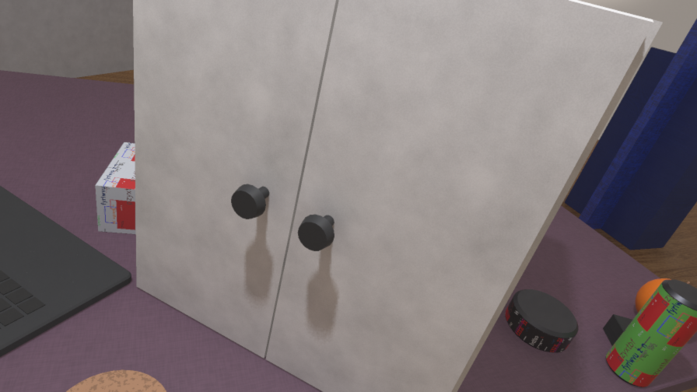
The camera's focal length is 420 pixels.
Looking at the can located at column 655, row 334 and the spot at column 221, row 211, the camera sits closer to the spot at column 221, row 211.
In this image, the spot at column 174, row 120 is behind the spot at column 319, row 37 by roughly 7.7 cm.
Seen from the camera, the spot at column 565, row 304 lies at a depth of 63.5 cm.
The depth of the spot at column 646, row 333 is 49.3 cm.
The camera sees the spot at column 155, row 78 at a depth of 34.8 cm.
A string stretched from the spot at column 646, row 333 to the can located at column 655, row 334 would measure 0.9 cm.
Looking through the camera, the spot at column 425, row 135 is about 27.6 cm away.
